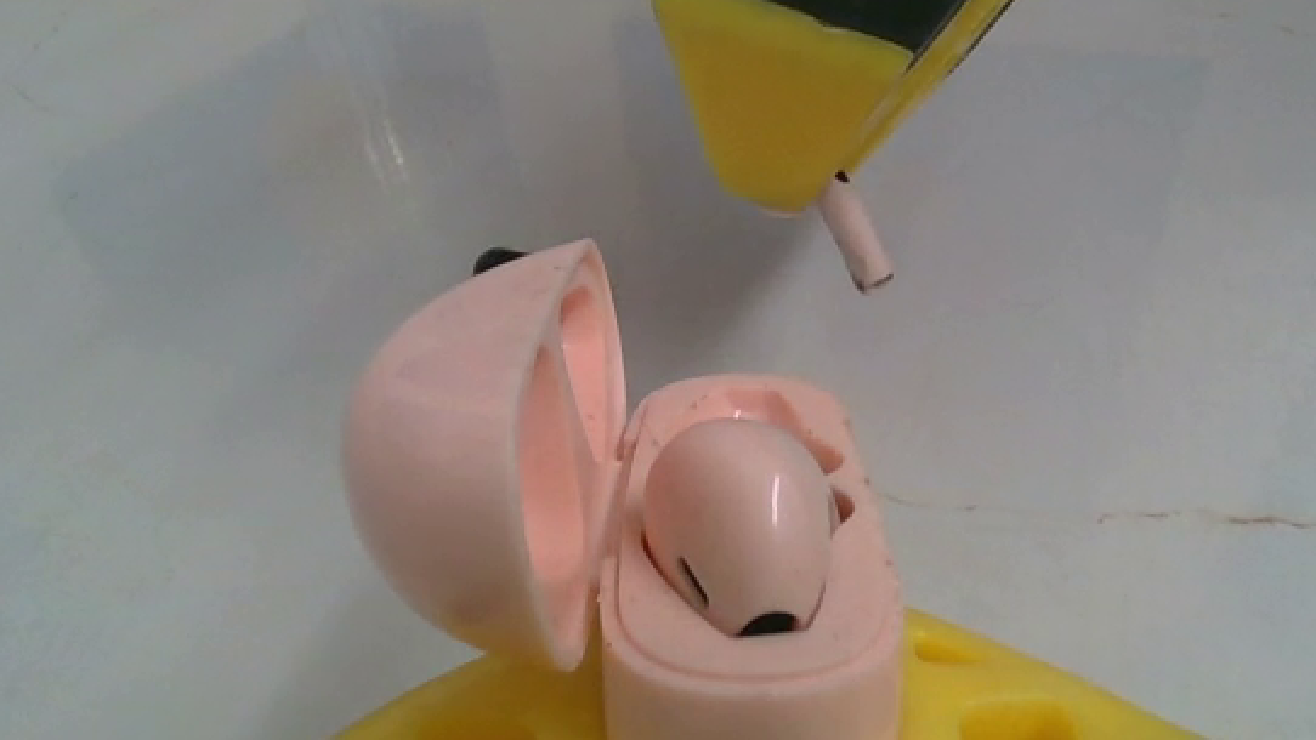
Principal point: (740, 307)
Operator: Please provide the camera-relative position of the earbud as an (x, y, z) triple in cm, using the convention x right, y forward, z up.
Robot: [0.0, 6.0, -1.3]
